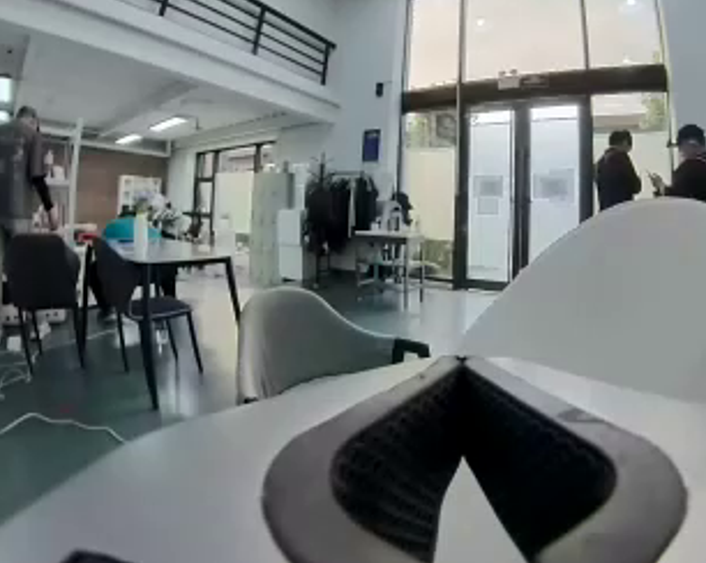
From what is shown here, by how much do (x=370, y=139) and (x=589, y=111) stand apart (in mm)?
2808

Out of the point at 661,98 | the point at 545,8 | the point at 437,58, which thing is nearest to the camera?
the point at 661,98

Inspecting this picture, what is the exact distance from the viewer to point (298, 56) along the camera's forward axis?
4.296m

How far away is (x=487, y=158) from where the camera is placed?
3728mm

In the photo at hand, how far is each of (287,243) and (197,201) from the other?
225.6 cm

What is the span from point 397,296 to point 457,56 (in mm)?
3145

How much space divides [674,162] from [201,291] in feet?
17.835

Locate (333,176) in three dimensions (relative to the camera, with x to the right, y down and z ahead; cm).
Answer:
(-29.3, -135.6, 453.3)

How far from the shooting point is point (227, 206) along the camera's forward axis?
5760mm

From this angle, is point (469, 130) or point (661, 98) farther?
point (469, 130)

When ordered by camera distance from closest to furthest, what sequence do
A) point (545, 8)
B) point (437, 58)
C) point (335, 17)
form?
point (545, 8)
point (437, 58)
point (335, 17)

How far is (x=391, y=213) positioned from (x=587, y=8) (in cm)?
352.8

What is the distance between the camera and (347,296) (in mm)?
4026

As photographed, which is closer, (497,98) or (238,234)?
(497,98)

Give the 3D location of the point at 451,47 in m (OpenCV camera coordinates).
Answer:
(1.151, -3.040, 3.744)

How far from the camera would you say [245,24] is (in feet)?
11.740

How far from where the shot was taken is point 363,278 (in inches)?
163.29

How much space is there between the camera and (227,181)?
18.759 ft

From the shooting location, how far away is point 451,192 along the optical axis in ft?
13.391

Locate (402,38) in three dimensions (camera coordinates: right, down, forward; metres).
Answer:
(0.522, -3.311, 4.023)

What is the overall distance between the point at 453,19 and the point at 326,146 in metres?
2.544

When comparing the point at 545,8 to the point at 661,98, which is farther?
the point at 545,8

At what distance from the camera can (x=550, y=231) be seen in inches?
135.04
